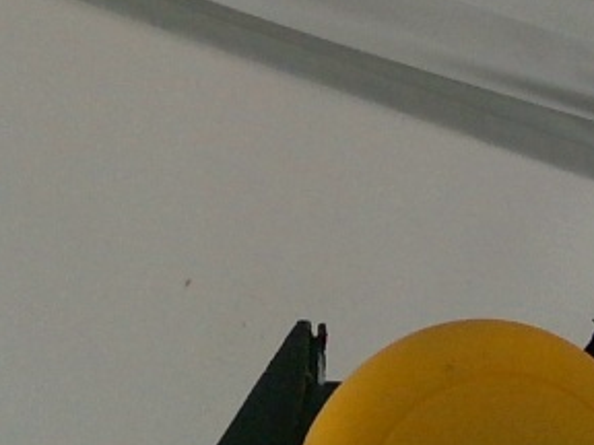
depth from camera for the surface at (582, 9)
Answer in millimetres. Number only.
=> 670
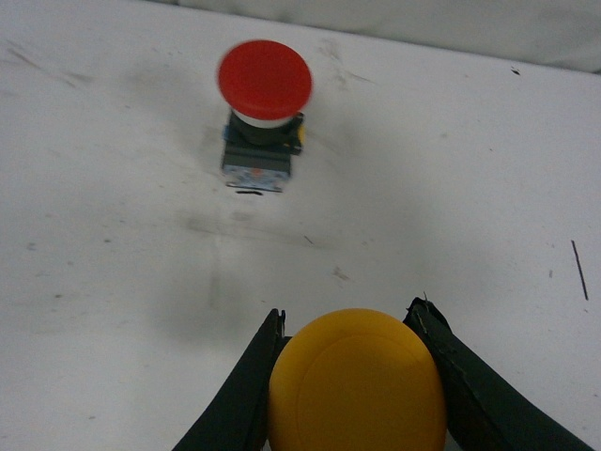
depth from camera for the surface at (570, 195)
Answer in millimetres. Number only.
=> 250
